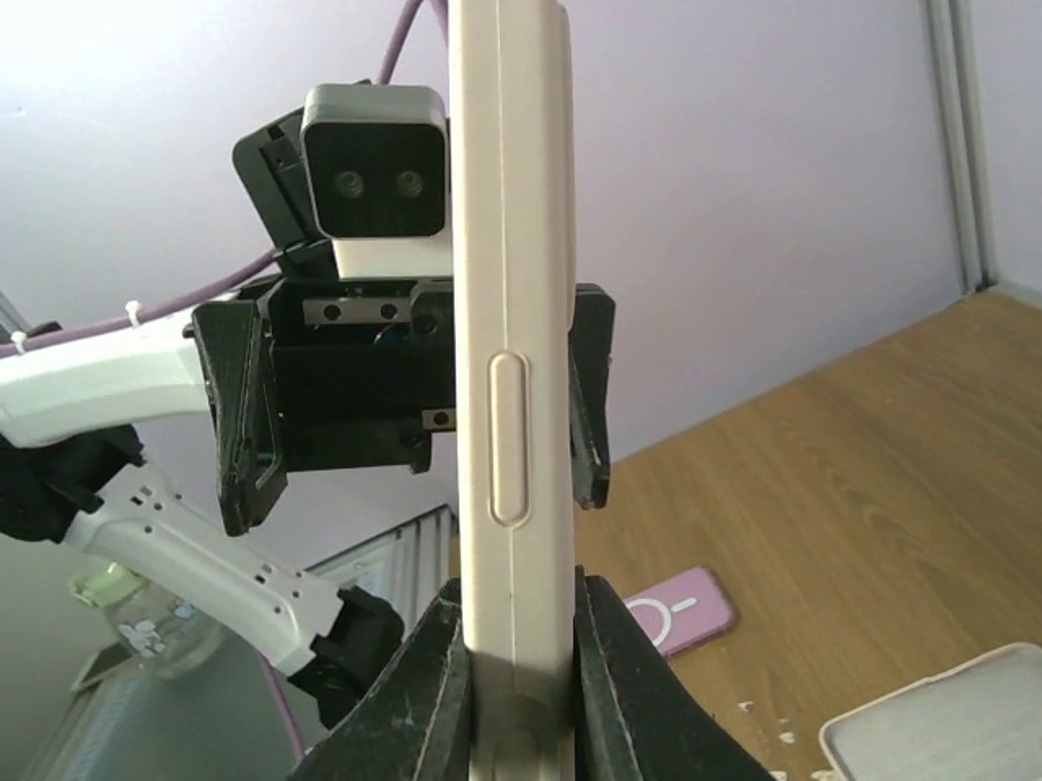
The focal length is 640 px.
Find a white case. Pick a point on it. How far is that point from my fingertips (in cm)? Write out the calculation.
Where the fingertips would meet: at (526, 611), depth ≈ 9.6 cm
White case: at (508, 61), depth ≈ 6.5 cm
Forward = object depth - fingertip depth = 6.5 - 9.6 = -3.1 cm
Right of the fingertips ≈ -0.2 cm
Down from the fingertips ≈ -6.7 cm
Straight-line distance = √(forward² + right² + down²) = √((-3.1)² + (-0.2)² + (-6.7)²) = 7.4 cm
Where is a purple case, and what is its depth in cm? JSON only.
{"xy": [681, 610], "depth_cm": 54.1}
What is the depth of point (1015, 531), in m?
0.475
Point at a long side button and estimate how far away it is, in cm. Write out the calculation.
Position in the image: (508, 370)
Opposite edges: (507, 352), (510, 524)
Apparent size = √((510 - 507)² + (524 - 352)²) = 172 px
True size ≈ 1.8 cm
Distance from the camera = focal length × true size / apparent size = 640 × 1.8 / 172 = 6.7 cm
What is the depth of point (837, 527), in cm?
55.0
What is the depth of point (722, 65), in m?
0.645
